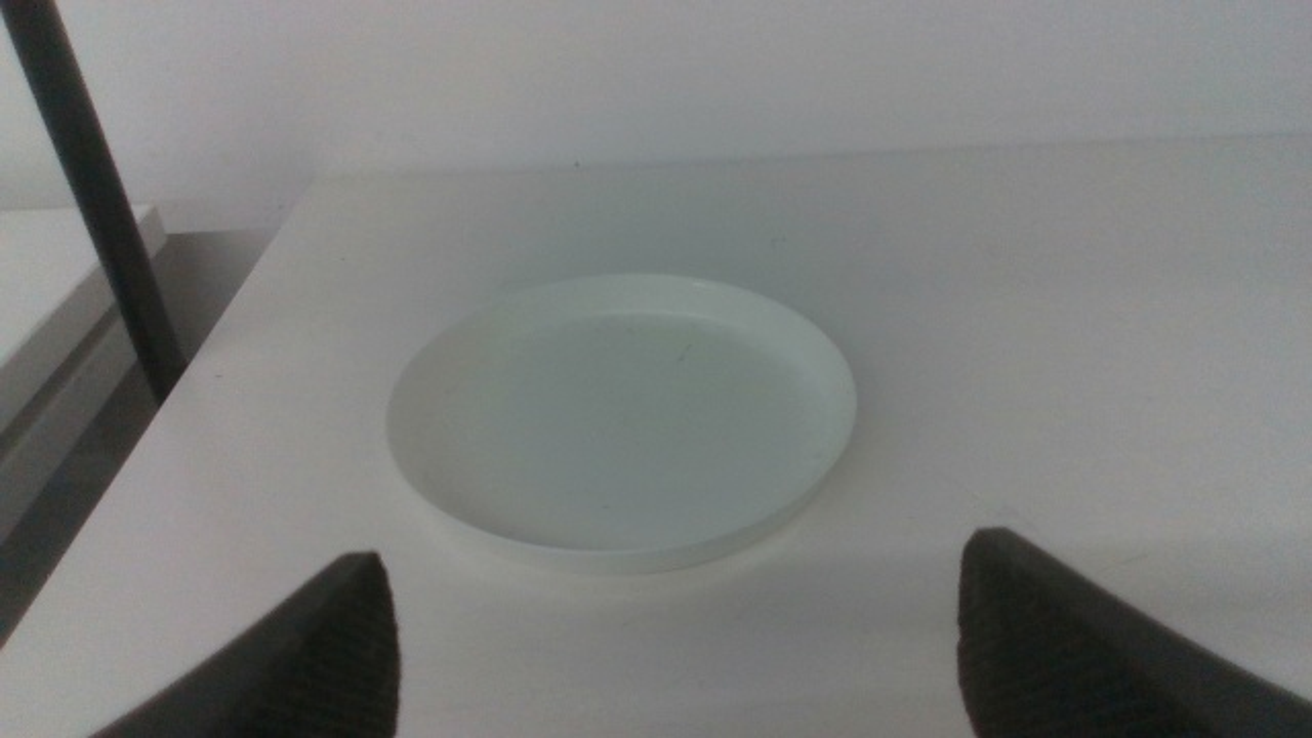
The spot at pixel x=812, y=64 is 0.063 m above the table.
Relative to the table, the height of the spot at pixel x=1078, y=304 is 0.000 m.
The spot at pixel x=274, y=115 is 0.047 m above the table.
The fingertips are 0.141 m off the table.
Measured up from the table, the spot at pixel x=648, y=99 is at 0.045 m.
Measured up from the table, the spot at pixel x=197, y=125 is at 0.043 m.
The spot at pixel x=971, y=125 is 0.017 m above the table.
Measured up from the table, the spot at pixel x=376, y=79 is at 0.067 m.
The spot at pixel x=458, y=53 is 0.081 m above the table.
